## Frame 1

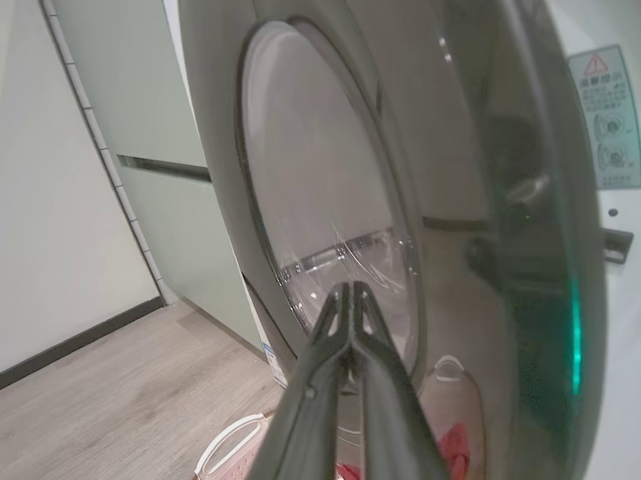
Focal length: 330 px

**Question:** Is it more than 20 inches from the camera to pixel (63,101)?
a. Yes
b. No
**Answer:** a

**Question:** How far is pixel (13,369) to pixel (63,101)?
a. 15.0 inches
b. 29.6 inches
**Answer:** b

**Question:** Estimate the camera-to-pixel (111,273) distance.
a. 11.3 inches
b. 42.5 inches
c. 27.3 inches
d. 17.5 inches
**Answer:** b

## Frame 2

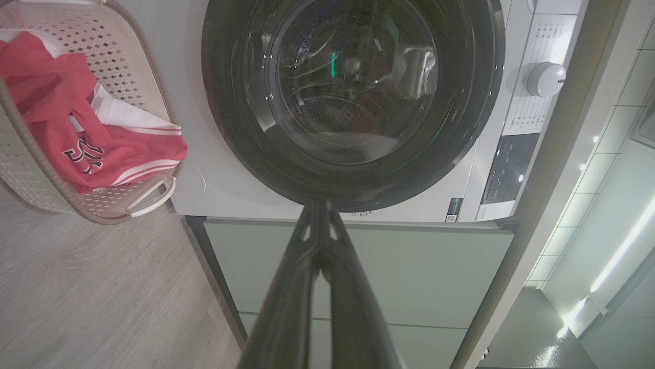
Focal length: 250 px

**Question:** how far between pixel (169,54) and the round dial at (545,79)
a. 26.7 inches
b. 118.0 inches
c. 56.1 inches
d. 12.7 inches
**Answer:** a

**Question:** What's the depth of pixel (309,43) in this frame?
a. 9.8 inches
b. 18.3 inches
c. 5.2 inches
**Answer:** b

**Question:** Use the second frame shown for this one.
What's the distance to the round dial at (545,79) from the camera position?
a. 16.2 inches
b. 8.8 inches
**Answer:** a

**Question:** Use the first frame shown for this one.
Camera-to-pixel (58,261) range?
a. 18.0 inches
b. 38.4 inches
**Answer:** b

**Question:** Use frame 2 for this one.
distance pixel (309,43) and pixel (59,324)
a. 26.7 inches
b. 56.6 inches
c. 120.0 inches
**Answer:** a

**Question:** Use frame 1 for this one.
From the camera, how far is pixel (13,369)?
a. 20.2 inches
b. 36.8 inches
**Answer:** b

